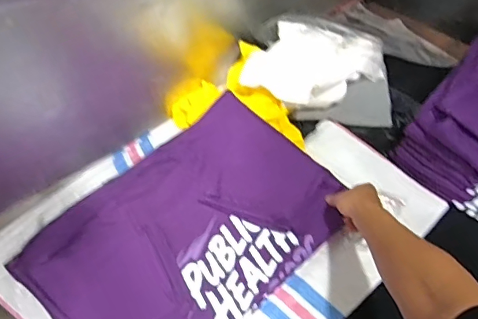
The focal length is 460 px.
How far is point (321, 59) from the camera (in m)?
0.884
